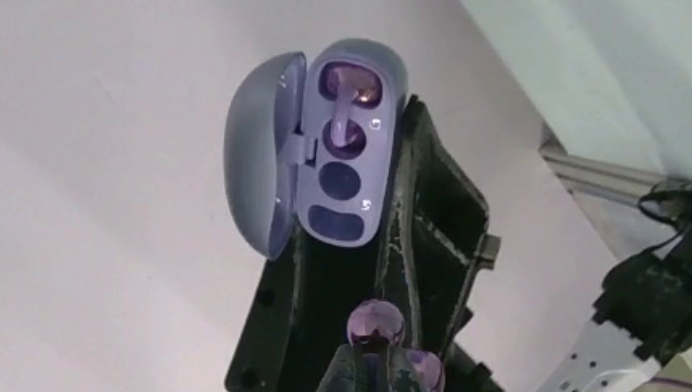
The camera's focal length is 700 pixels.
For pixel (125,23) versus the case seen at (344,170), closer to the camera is the case seen at (344,170).
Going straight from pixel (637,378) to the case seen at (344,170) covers 46 centimeters.
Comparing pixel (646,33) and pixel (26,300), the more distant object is pixel (26,300).
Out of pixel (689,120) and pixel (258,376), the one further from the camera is pixel (689,120).
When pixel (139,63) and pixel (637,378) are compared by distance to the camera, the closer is pixel (637,378).
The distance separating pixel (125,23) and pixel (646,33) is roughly 50 centimeters.
